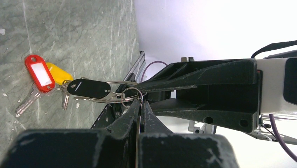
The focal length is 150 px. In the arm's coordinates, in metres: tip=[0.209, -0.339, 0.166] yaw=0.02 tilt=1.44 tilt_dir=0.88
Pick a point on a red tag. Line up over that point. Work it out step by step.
Red tag: at (39, 72)
Spot straight below the gripper: (19, 97)
Error right in the image ≈ 0.017 m
Error up in the image ≈ 0.030 m
Image right, in the arm's axes = (cos(yaw), sin(yaw)) = (cos(0.02), sin(0.02)) = (1.000, 0.020)
Image up, in the arm's axes = (-sin(yaw), cos(yaw)) = (-0.020, 1.000)
Move = error right × image right + error up × image up = 0.017 × (1.000, 0.020) + 0.030 × (-0.020, 1.000) = (0.016, 0.030) m
Target = tip + move = (0.209, -0.339) + (0.016, 0.030) = (0.225, -0.309) m
Length of the move = √(0.016² + 0.030²) = 0.034 m
Lined up before moving (within 0.02 m)? 0.034 ≥ 0.02, so no
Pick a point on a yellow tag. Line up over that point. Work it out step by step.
Yellow tag: at (60, 73)
Spot straight below the gripper: (19, 97)
Error right in the image ≈ 0.046 m
Error up in the image ≈ 0.030 m
Image right, in the arm's axes = (cos(yaw), sin(yaw)) = (cos(0.02), sin(0.02)) = (1.000, 0.020)
Image up, in the arm's axes = (-sin(yaw), cos(yaw)) = (-0.020, 1.000)
Move = error right × image right + error up × image up = 0.046 × (1.000, 0.020) + 0.030 × (-0.020, 1.000) = (0.045, 0.031) m
Target = tip + move = (0.209, -0.339) + (0.045, 0.031) = (0.254, -0.308) m
Length of the move = √(0.045² + 0.031²) = 0.055 m
Lined up before moving (within 0.02 m)? 0.055 ≥ 0.02, so no
